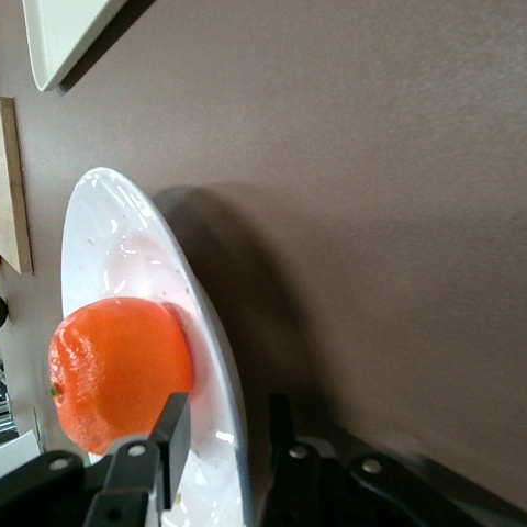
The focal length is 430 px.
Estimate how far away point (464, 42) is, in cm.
9.4
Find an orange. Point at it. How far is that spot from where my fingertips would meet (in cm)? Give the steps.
Where the fingertips would meet: at (229, 420), depth ≈ 16.4 cm
Orange: at (118, 368), depth ≈ 17.7 cm
Ahead = object depth − fingertip depth = 17.7 − 16.4 = 1.3 cm
Right of the fingertips ≈ -4.7 cm
Down from the fingertips ≈ -1.7 cm
Distance = √(ahead² + right² + down²) = √(1.3² + (-4.7)² + (-1.7)²) = 5.2 cm
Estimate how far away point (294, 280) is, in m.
0.15
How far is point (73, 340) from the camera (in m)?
0.18
